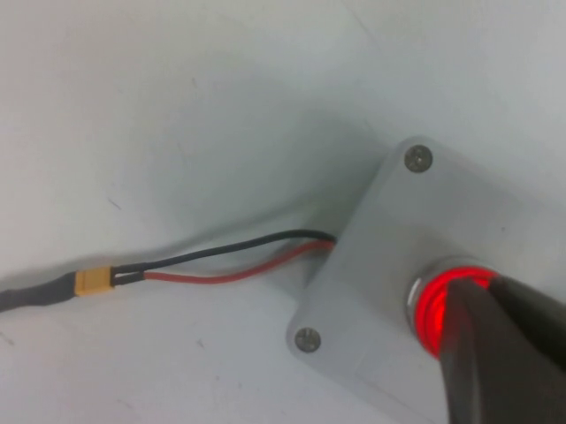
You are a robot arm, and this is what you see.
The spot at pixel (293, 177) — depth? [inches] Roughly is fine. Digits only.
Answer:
9
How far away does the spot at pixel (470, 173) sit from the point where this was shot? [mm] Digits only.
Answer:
143
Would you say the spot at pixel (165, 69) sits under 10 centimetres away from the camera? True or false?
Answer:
false
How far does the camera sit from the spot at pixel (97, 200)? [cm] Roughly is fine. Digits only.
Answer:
23
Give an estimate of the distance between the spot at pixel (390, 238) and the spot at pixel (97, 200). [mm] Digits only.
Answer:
138
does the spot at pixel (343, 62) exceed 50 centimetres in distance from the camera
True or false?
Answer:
false
